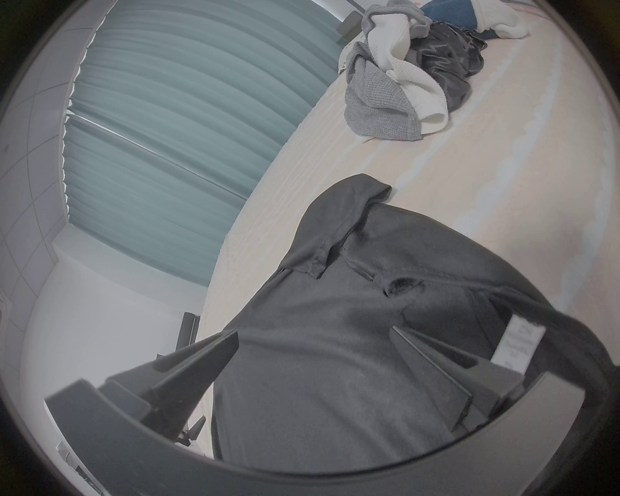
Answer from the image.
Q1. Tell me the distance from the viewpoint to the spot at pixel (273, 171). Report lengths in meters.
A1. I'd say 0.811 m.

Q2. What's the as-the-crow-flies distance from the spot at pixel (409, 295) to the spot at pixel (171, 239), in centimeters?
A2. I'd say 230.4 cm.

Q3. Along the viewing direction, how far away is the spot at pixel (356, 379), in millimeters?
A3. Looks like 103 mm.

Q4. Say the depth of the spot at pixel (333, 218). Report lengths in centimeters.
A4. That's 17.4 cm.

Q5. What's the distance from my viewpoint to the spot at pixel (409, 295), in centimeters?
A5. That's 10.1 cm.

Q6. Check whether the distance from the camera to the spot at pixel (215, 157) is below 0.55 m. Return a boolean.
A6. false

